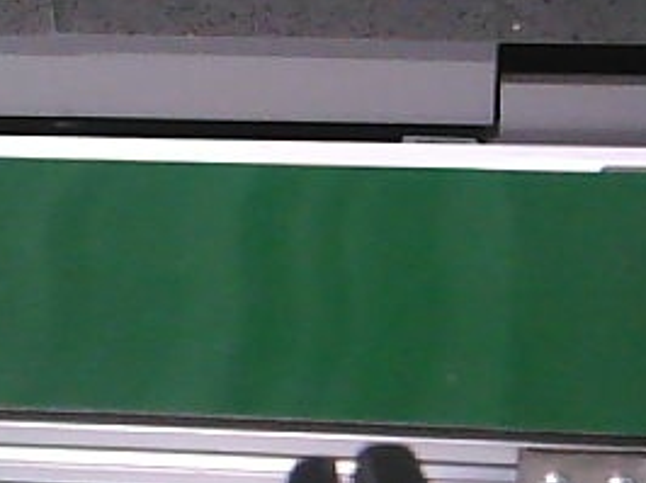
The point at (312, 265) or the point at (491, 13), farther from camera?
point at (491, 13)
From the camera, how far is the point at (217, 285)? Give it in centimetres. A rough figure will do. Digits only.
36
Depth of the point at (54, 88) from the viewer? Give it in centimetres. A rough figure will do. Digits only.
62
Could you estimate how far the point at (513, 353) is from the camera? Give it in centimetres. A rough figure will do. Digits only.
32
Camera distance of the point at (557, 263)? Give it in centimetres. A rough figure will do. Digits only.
37
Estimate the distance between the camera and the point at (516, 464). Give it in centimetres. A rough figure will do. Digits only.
30
